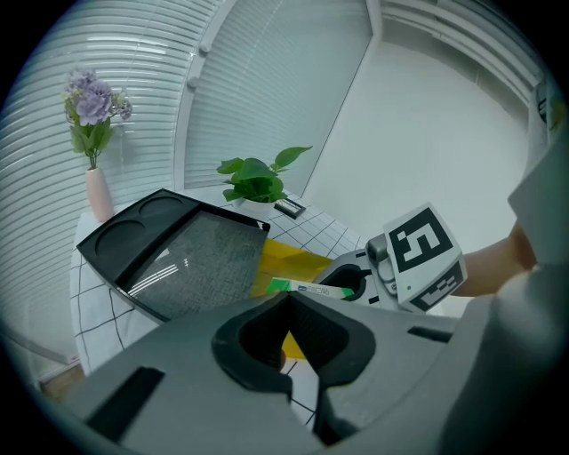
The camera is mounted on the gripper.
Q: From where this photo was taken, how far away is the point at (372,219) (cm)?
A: It's roughly 106.6 cm from the lens.
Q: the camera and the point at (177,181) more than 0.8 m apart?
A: no
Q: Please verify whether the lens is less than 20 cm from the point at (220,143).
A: no
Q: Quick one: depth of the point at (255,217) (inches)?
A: Somewhere near 11.8 in.
